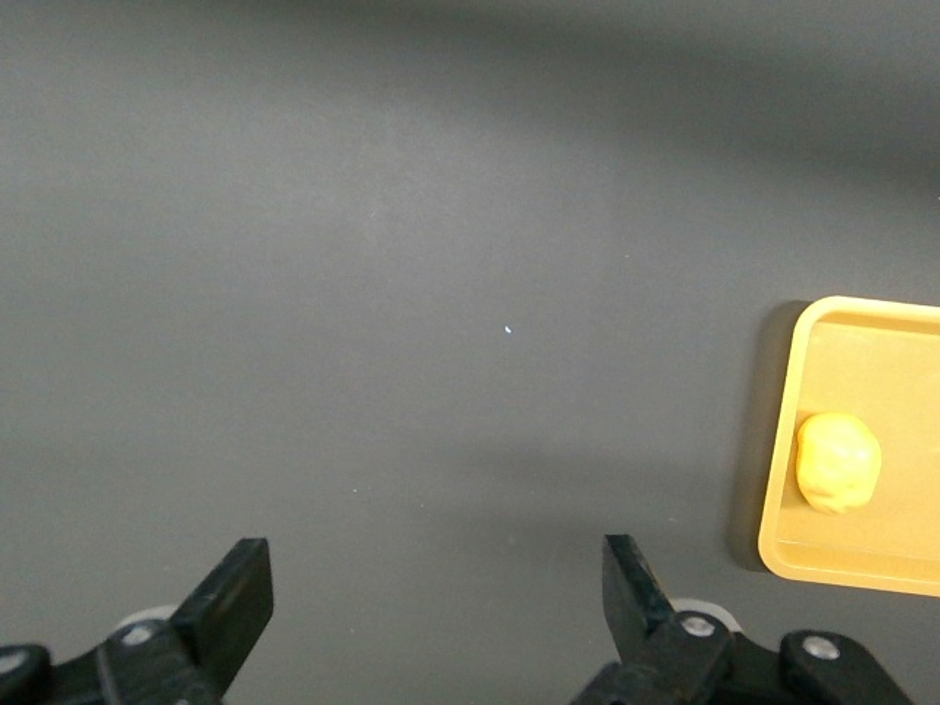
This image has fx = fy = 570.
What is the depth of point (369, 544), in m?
0.556
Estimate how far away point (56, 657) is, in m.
0.575
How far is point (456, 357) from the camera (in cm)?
53.6
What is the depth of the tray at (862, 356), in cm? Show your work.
Physical size ~ 26.3 cm
Opposite edges: (846, 585), (878, 302)
Size in pixels = sqrt((878 - 846)**2 + (585 - 302)**2) = 285 px
Depth = focal length * physical size / size in pixels = 570 * 26.3 / 285 = 52.6 cm
